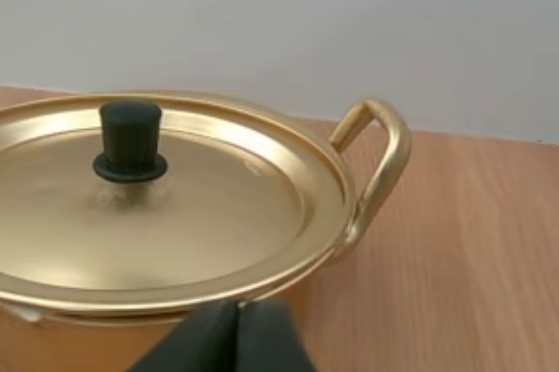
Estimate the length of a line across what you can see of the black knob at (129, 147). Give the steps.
True size ≈ 3.1 cm
Opposite edges: (129, 100), (129, 183)
Size in the image = 183 − 100 = 83 px
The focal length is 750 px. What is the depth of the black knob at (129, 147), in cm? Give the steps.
Depth = focal length × true size ÷ size in the image = 750 × 3.1 ÷ 83 = 28.0 cm
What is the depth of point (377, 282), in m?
0.36
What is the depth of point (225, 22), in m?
0.48
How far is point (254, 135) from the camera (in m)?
0.33
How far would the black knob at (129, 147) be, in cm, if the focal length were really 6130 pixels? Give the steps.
Depth = focal length × true size ÷ size in the image = 6130 × 3.1 ÷ 83 = 229.0 cm
